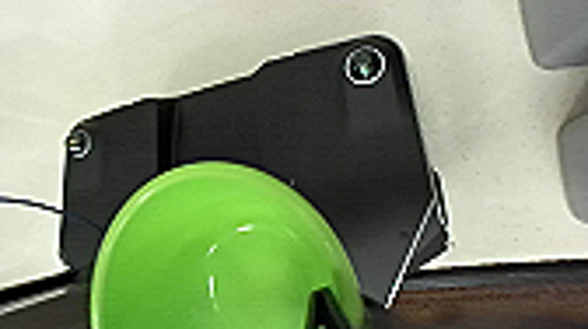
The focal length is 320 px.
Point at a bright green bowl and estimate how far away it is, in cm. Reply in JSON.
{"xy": [222, 257], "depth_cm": 17.1}
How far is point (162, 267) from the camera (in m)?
0.16
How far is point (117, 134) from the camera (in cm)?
58.6
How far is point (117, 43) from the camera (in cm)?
97.0
